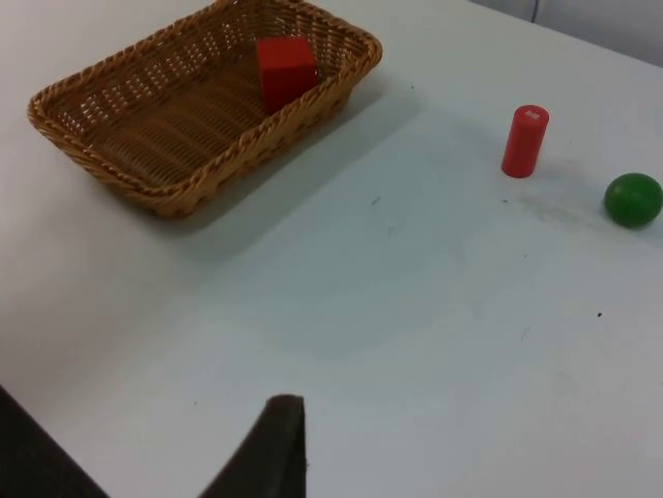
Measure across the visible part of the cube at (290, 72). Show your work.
Actual size: about 5.0 cm
Opposite edges: (260, 76), (315, 70)
Size in pixels = sqrt((315 - 260)^2 + (76 - 70)^2) = 55 px
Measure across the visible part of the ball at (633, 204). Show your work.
Actual size: about 4.3 cm
Opposite edges: (633, 173), (633, 227)
Size in pixels = 227 - 173 = 54 px
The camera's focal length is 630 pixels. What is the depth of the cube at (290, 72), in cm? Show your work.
Distance from the camera = focal length * actual size / size in pixels = 630 * 5.0 / 55 = 57.3 cm
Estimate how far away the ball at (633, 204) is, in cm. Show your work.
Distance from the camera = focal length * actual size / size in pixels = 630 * 4.3 / 54 = 50.2 cm
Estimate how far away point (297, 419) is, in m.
0.10
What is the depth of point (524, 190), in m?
0.56
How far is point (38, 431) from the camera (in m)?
0.42
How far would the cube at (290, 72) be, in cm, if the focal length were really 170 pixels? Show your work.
Distance from the camera = focal length * actual size / size in pixels = 170 * 5.0 / 55 = 15.5 cm
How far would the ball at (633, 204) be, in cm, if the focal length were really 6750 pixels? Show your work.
Distance from the camera = focal length * actual size / size in pixels = 6750 * 4.3 / 54 = 537.5 cm
